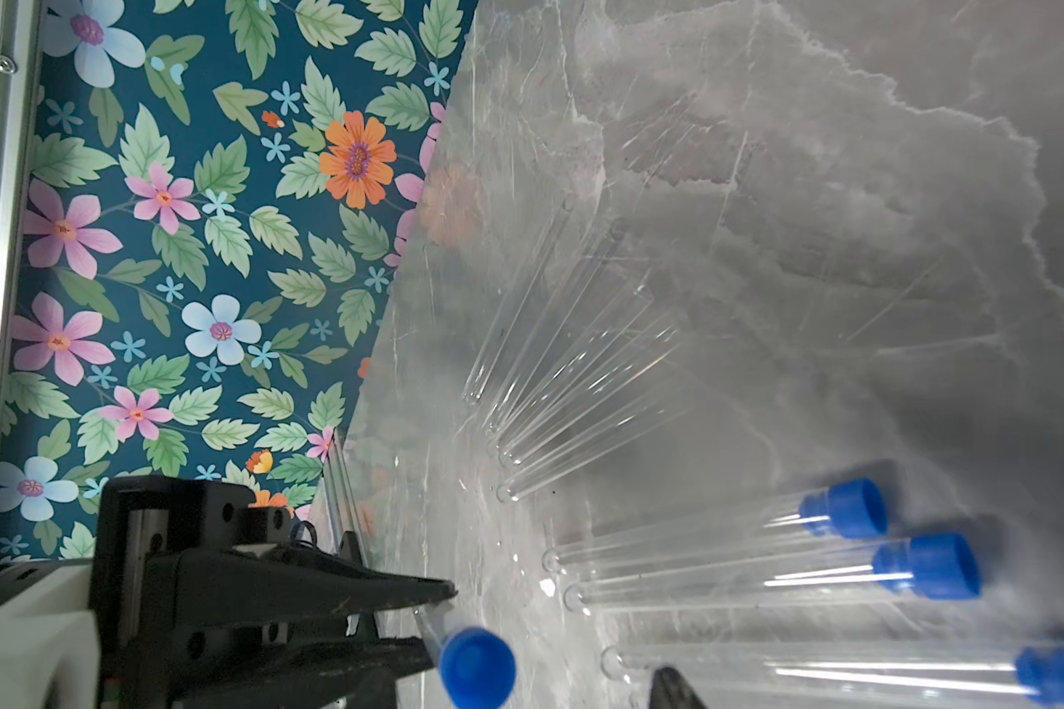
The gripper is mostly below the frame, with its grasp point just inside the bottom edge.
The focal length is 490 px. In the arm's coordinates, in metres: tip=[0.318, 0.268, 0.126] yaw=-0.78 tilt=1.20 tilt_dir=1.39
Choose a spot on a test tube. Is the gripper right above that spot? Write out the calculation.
Test tube: at (928, 566)
Going straight down, the gripper lands at: (804, 682)
Error right in the image: about 0.042 m
Error up in the image: about 0.027 m
Image right, in the arm's axes = (cos(yaw), sin(yaw)) = (cos(-0.78), sin(-0.78)) = (0.711, -0.703)
Image up, in the arm's axes = (-sin(yaw), cos(yaw)) = (0.703, 0.711)
Move = error right * image right + error up * image up = 0.042 * (0.711, -0.703) + 0.027 * (0.703, 0.711) = (0.049, -0.010) m
New position = tip + move = (0.318, 0.268) + (0.049, -0.010) = (0.367, 0.258) m
Length of the move = sqrt(0.049^2 + (-0.010)^2) = 0.050 m
Lined up (within 0.02 m)? 0.050 >= 0.02, so no
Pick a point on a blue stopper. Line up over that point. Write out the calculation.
Blue stopper: at (850, 503)
Going straight down, the gripper lands at: (804, 682)
Error right in the image: about 0.029 m
Error up in the image: about 0.046 m
Image right, in the arm's axes = (cos(yaw), sin(yaw)) = (cos(-0.78), sin(-0.78)) = (0.711, -0.703)
Image up, in the arm's axes = (-sin(yaw), cos(yaw)) = (0.703, 0.711)
Move = error right * image right + error up * image up = 0.029 * (0.711, -0.703) + 0.046 * (0.703, 0.711) = (0.053, 0.012) m
New position = tip + move = (0.318, 0.268) + (0.053, 0.012) = (0.371, 0.280) m
Length of the move = sqrt(0.053^2 + 0.012^2) = 0.054 m
Lined up already (within 0.02 m)? 0.054 >= 0.02, so no
